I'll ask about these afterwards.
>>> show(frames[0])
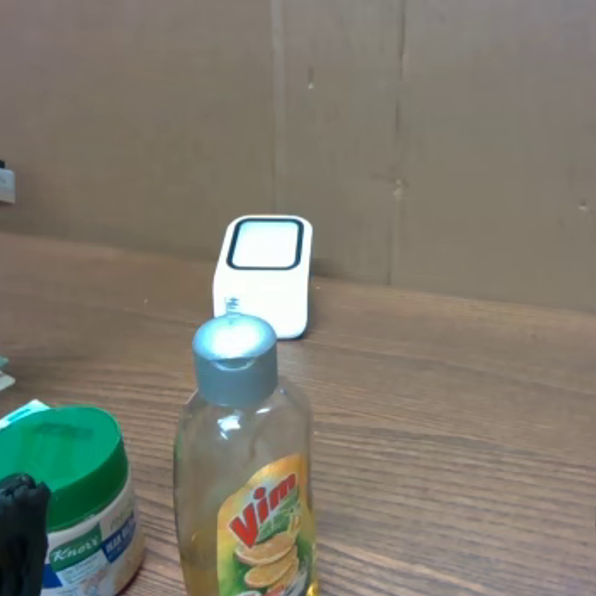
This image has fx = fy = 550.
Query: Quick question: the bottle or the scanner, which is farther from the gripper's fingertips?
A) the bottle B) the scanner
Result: B) the scanner
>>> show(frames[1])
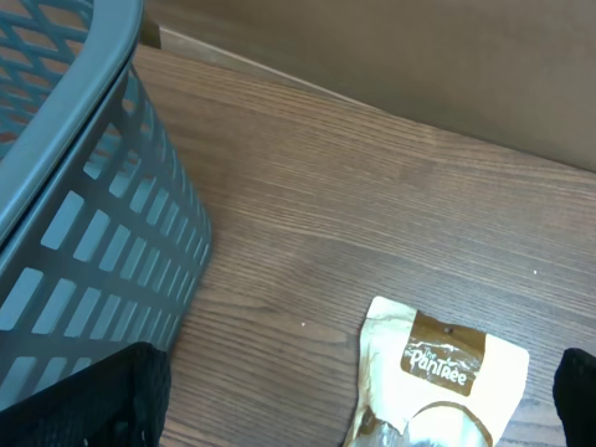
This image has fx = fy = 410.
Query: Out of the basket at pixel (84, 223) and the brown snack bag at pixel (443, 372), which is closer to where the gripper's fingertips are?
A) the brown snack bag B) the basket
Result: B) the basket
